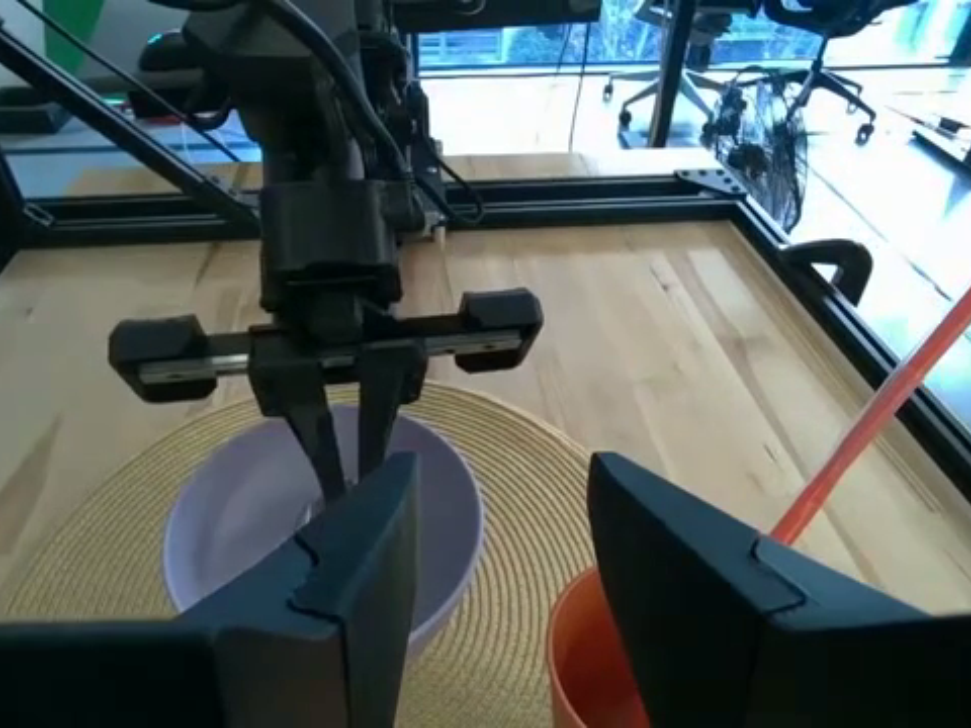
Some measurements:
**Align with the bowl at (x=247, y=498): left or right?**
left

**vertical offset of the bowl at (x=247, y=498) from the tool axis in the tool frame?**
132 millimeters down

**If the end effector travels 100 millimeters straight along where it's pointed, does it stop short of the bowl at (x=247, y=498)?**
yes

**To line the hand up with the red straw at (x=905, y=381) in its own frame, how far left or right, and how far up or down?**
132 millimeters to the right, 21 millimeters down

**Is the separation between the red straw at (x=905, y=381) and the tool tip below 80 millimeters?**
no

